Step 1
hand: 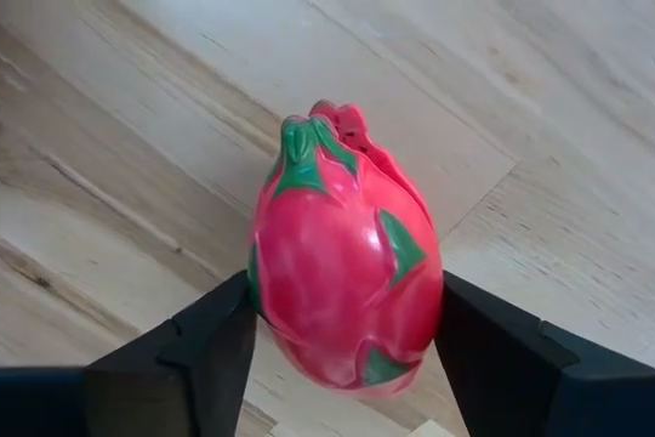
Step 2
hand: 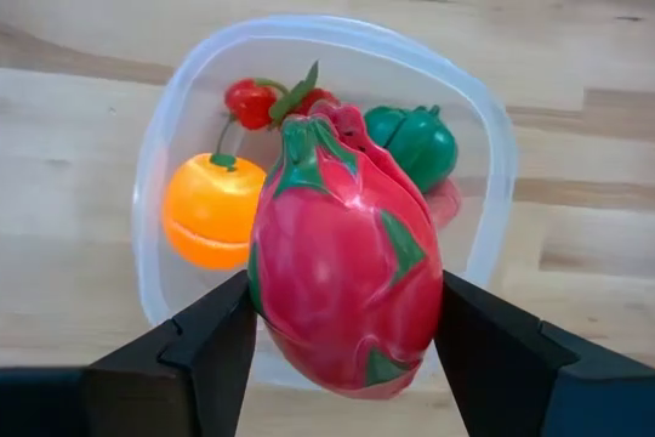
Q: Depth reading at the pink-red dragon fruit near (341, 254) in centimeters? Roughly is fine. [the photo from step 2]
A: 8 cm
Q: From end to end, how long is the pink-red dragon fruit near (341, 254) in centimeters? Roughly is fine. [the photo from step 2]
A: 6 cm
